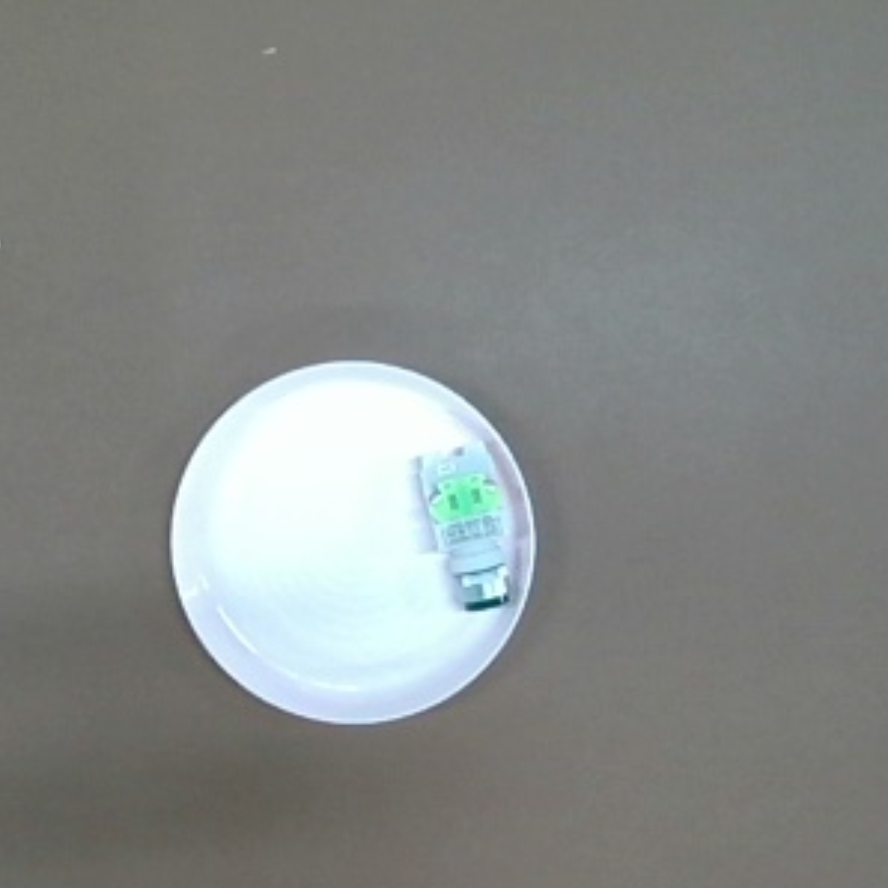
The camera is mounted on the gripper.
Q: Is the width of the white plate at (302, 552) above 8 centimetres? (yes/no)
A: Yes.
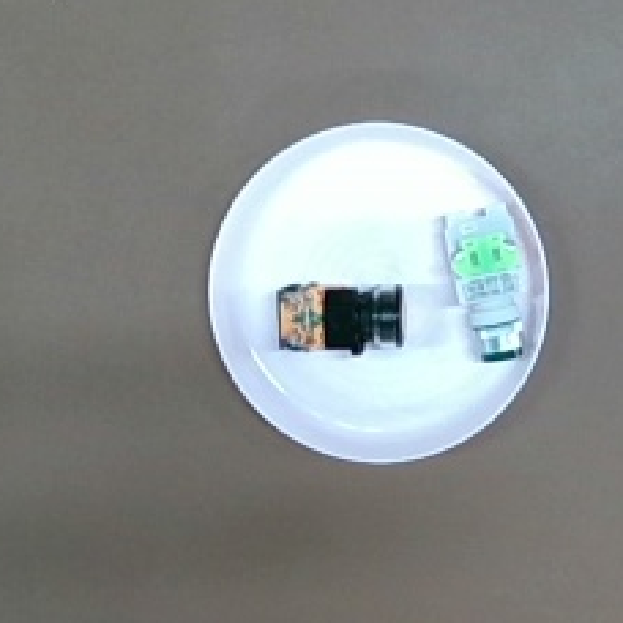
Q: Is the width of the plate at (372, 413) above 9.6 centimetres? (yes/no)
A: Yes.
